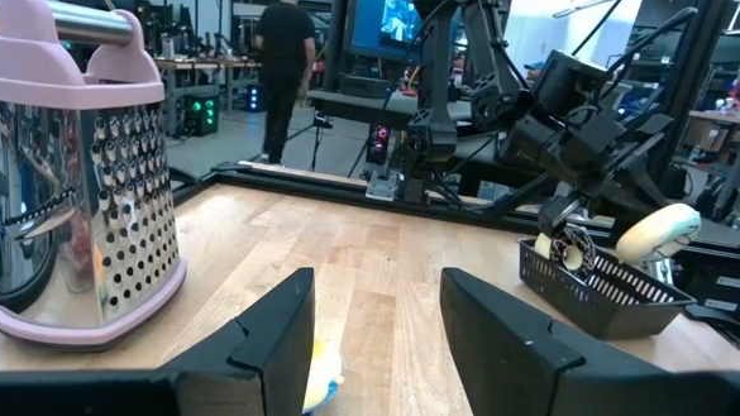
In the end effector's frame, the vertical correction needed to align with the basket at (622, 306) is 17.2 cm down.
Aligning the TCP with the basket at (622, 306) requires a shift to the right.
